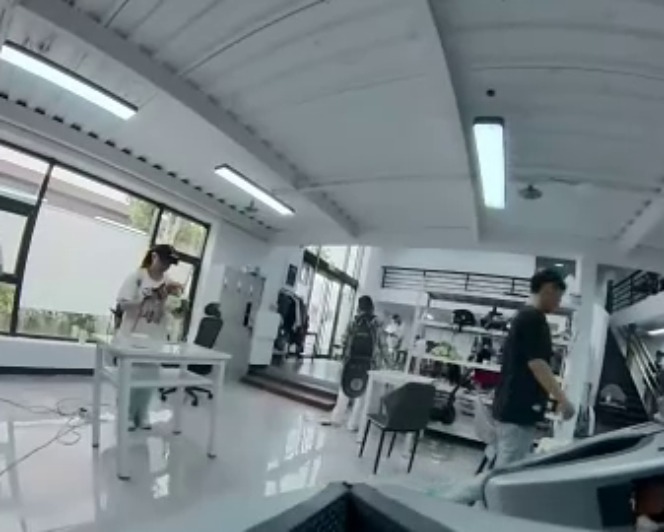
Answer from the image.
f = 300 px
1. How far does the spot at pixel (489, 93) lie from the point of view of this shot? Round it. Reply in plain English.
The distance between the lens and the spot at pixel (489, 93) is 1.9 m.
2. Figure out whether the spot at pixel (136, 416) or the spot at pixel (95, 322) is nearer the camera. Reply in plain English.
Between the spot at pixel (95, 322) and the spot at pixel (136, 416), the lens is nearest to the spot at pixel (136, 416).
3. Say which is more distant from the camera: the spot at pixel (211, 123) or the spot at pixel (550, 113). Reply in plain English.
Between the spot at pixel (211, 123) and the spot at pixel (550, 113), the one lying at greater depth is the spot at pixel (211, 123).
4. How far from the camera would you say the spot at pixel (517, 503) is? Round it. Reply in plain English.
From where the picture was taken, the spot at pixel (517, 503) is about 0.1 m away.
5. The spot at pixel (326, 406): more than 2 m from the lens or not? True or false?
True.
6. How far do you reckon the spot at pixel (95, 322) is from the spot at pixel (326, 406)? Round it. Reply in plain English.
The real-world distance between the spot at pixel (95, 322) and the spot at pixel (326, 406) is approximately 3.5 m.
